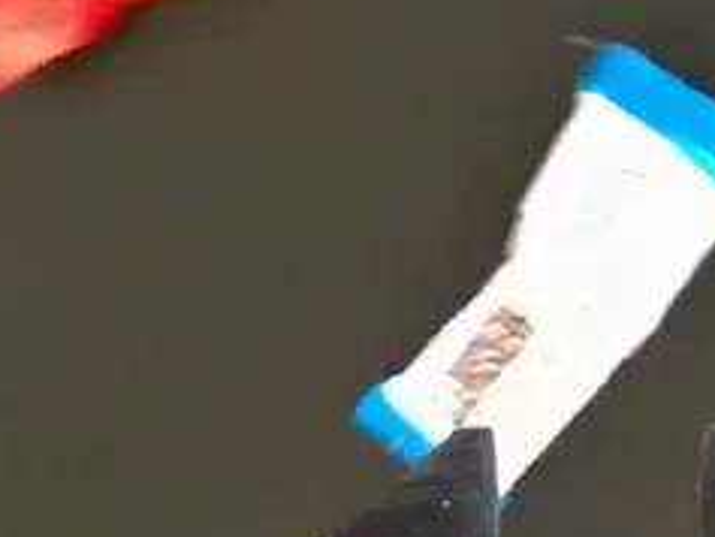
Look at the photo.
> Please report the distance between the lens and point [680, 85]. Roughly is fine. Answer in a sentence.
The distance from the camera to point [680, 85] is 16 centimetres.
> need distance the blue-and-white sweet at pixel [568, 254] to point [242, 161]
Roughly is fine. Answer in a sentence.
The distance separating the blue-and-white sweet at pixel [568, 254] and point [242, 161] is roughly 7 centimetres.
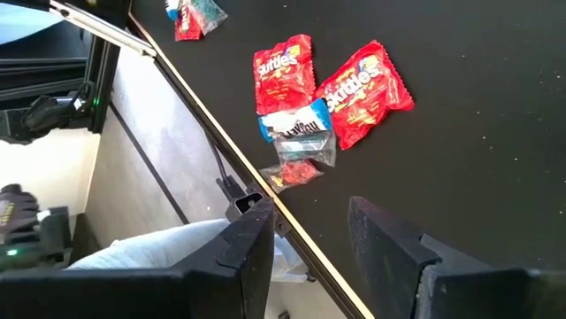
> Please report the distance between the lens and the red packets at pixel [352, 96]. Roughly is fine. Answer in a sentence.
The distance from the camera to the red packets at pixel [352, 96] is 26 centimetres.
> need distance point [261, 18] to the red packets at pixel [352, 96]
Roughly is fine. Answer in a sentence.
The distance separating point [261, 18] and the red packets at pixel [352, 96] is roughly 15 centimetres.
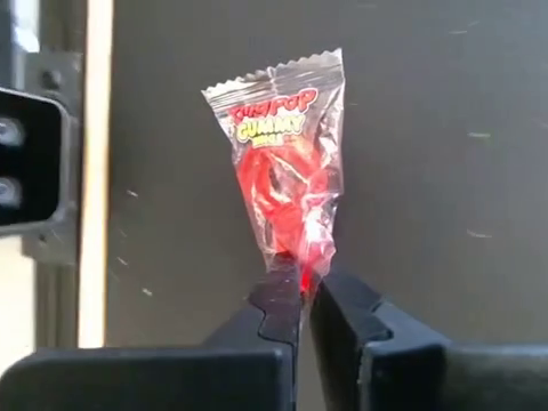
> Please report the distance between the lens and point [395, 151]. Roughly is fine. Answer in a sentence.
The distance from the camera to point [395, 151] is 11 centimetres.
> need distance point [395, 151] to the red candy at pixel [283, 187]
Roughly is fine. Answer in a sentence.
The distance separating point [395, 151] and the red candy at pixel [283, 187] is roughly 4 centimetres.
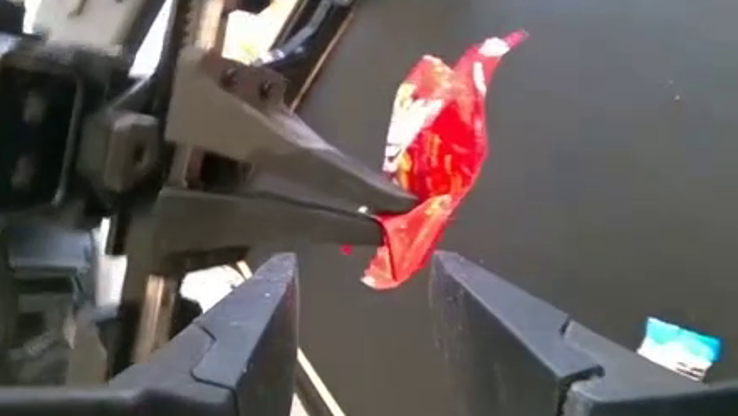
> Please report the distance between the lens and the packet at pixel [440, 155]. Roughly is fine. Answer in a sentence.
The distance from the camera to the packet at pixel [440, 155] is 16 centimetres.
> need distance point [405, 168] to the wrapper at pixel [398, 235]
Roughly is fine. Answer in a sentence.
The distance separating point [405, 168] and the wrapper at pixel [398, 235] is roughly 2 centimetres.
